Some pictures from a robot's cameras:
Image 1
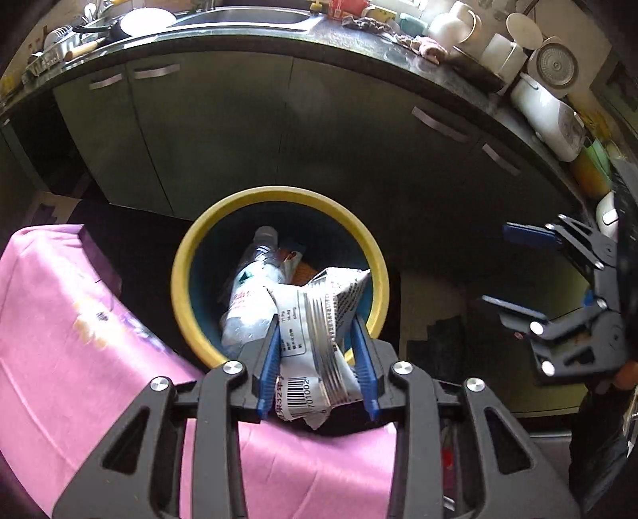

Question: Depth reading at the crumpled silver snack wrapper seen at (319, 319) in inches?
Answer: 4.2 inches.

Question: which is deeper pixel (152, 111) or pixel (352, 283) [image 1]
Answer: Pixel (152, 111).

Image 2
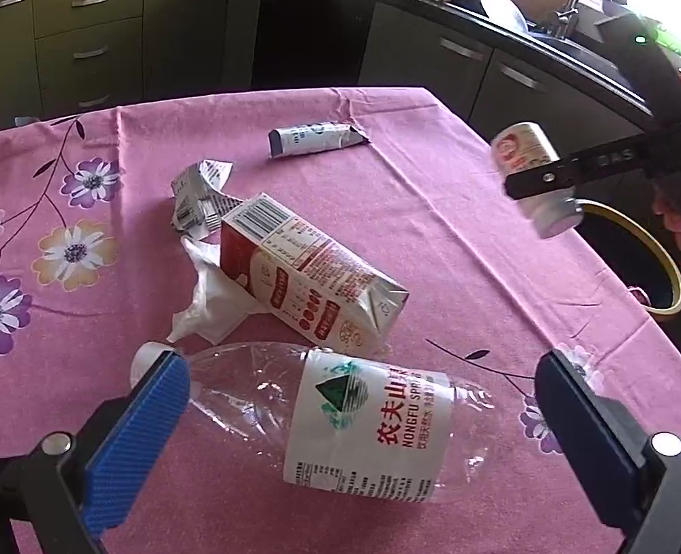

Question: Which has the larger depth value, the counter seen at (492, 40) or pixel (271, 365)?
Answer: The counter seen at (492, 40).

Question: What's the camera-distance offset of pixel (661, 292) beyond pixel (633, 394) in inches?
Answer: 9.1 inches.

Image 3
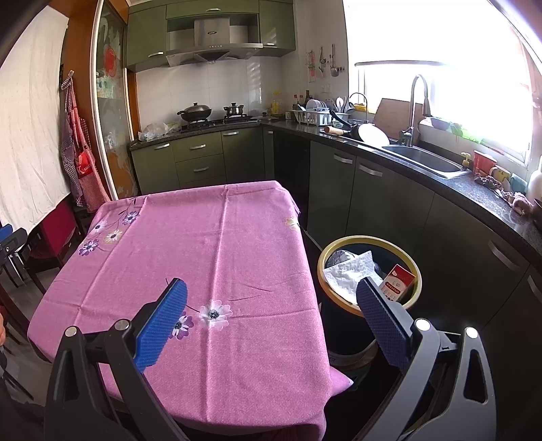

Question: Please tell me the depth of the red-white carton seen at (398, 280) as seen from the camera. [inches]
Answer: 13.8 inches.

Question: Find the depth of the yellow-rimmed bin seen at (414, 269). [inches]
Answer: 14.7 inches.

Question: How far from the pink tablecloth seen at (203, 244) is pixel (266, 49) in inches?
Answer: 88.5 inches.

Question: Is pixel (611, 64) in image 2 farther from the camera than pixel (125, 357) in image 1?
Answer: Yes.

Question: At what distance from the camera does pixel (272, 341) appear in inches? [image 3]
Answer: 9.2 inches.

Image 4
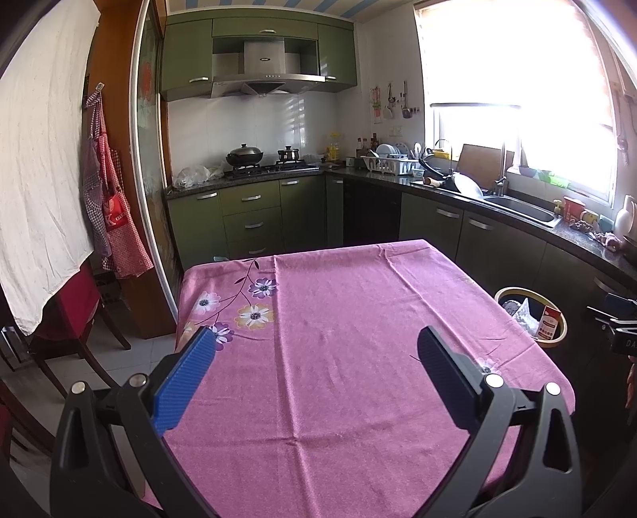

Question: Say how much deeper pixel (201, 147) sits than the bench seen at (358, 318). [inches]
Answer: 58.6 inches.

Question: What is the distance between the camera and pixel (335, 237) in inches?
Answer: 81.7 inches.

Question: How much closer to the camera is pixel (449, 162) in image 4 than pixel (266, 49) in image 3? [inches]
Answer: 9.1 inches.

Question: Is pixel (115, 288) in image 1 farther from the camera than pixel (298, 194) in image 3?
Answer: No.

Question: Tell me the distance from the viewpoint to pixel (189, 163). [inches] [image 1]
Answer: 23.8 inches.

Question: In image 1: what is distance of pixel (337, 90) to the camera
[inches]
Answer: 15.2 inches.

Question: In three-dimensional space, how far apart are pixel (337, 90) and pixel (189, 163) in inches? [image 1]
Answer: 18.3 inches.

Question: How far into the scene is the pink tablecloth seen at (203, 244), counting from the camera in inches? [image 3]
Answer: 16.2 inches.

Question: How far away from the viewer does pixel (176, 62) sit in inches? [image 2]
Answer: 62.8 inches.

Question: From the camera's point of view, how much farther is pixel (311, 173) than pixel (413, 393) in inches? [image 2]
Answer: 8.3 inches.

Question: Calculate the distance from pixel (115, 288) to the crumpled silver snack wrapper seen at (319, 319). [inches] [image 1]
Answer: 21.4 inches.

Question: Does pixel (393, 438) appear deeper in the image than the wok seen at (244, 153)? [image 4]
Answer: No.

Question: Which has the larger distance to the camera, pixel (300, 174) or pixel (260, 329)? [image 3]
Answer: Pixel (300, 174).

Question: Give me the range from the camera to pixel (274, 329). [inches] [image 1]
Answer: 4.3 inches.

